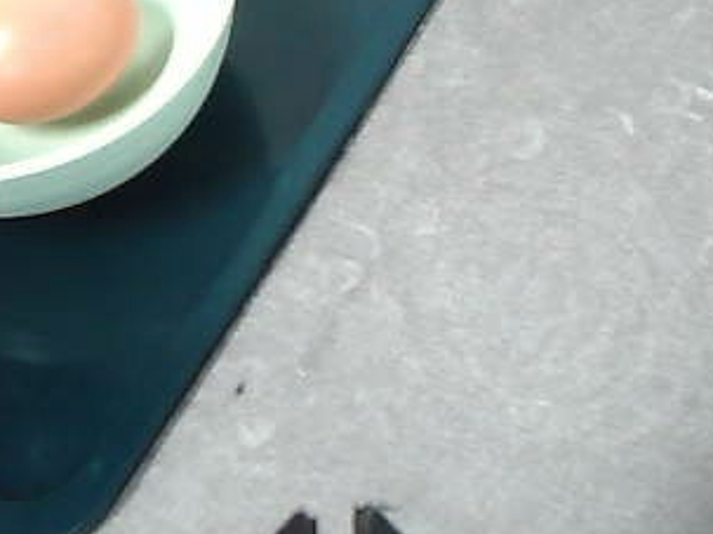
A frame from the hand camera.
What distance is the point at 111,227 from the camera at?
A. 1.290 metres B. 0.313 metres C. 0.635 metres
B
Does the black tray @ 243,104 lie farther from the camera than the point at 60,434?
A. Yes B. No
A
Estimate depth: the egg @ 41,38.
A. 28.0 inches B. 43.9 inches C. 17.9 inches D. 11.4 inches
D
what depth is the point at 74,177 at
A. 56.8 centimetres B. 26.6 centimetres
B
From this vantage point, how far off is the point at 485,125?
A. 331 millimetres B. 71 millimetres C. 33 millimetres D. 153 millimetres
A
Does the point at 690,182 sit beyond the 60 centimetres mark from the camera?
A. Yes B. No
B
